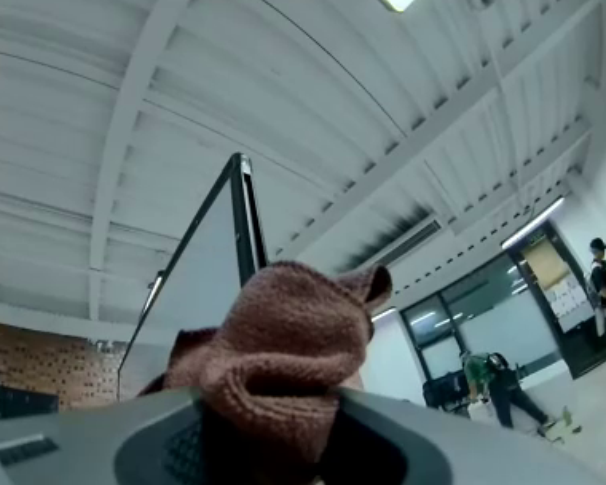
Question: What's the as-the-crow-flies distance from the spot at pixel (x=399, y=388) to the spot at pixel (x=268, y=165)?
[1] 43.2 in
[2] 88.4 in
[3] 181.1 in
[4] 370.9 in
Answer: [3] 181.1 in

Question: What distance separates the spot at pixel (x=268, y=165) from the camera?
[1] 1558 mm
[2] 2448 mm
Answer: [1] 1558 mm

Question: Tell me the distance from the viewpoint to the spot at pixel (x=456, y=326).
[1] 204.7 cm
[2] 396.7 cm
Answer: [2] 396.7 cm

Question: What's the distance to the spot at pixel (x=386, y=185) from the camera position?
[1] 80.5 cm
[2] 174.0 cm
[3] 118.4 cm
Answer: [2] 174.0 cm

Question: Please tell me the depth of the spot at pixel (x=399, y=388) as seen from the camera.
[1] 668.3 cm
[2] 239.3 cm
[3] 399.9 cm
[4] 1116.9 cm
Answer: [3] 399.9 cm

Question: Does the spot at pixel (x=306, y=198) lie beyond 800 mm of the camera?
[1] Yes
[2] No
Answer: [1] Yes

